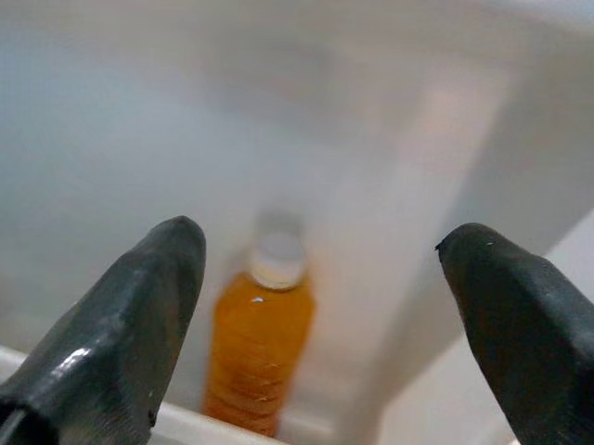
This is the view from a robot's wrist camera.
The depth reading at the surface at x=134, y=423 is 6.3 cm.
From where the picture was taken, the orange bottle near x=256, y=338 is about 19.5 cm away.
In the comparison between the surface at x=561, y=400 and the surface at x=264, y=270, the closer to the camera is the surface at x=561, y=400.
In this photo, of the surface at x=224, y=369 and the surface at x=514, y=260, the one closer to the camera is the surface at x=514, y=260.
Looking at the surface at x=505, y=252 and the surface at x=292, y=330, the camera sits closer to the surface at x=505, y=252.
